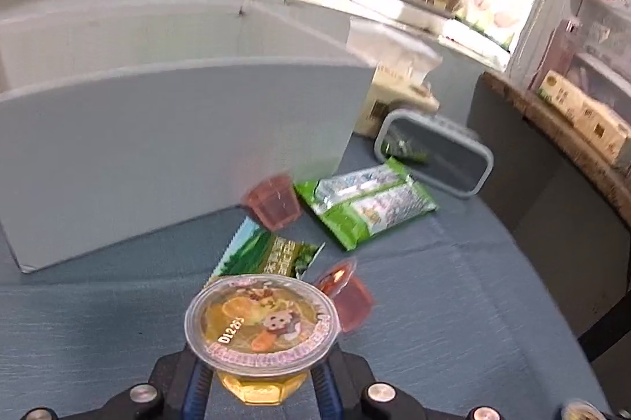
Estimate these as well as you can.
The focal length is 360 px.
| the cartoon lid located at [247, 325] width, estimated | 46 millimetres |
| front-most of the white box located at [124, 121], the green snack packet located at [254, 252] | the white box |
